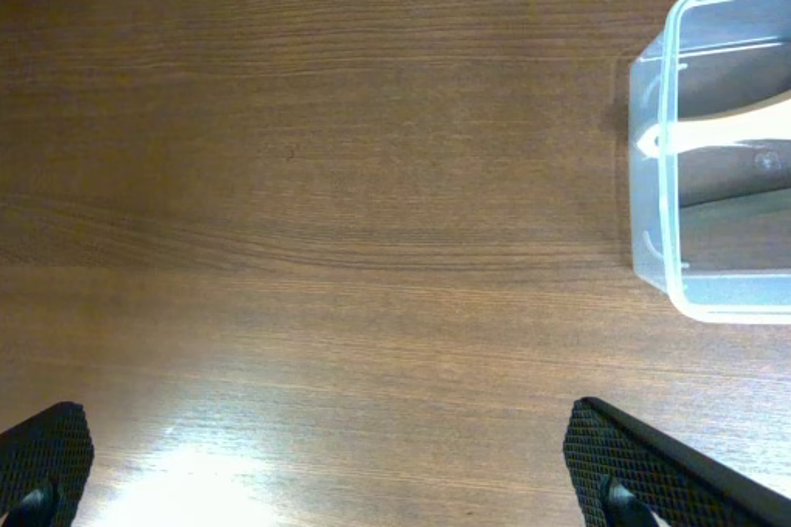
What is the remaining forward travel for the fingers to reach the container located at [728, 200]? ~26.6 centimetres
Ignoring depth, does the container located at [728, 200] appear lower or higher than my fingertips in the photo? Higher
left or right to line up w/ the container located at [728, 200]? Right
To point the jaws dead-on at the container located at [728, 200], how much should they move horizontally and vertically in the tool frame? Right by 28.3 centimetres / down by 5.3 centimetres
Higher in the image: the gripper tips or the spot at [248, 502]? The gripper tips
